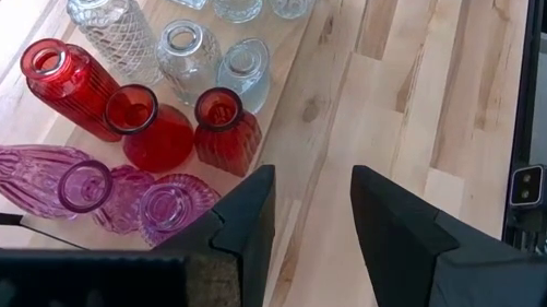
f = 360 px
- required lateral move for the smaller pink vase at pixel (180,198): Left
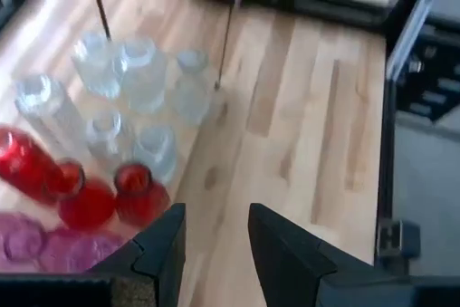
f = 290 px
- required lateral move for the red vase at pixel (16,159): Left
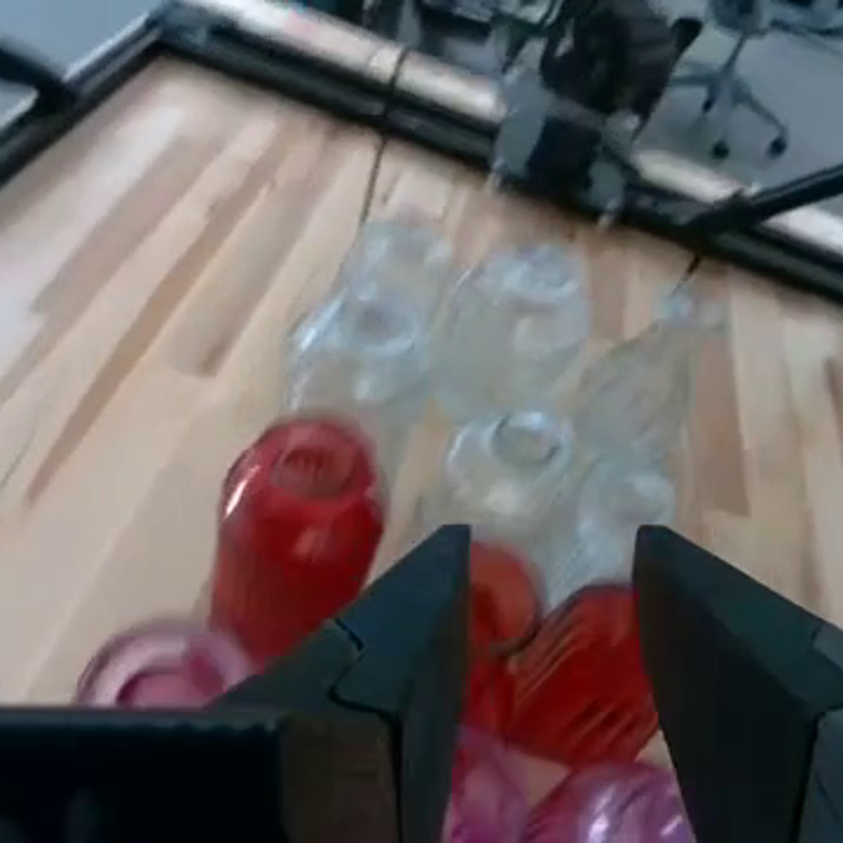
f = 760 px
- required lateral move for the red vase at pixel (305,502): Left
